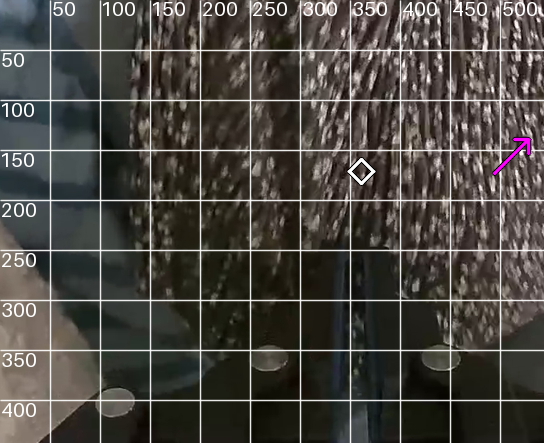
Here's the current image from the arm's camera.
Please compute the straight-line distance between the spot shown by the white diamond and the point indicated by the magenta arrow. 5.8 centimetres
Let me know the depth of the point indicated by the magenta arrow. 13.6 centimetres
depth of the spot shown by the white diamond 12.7 centimetres
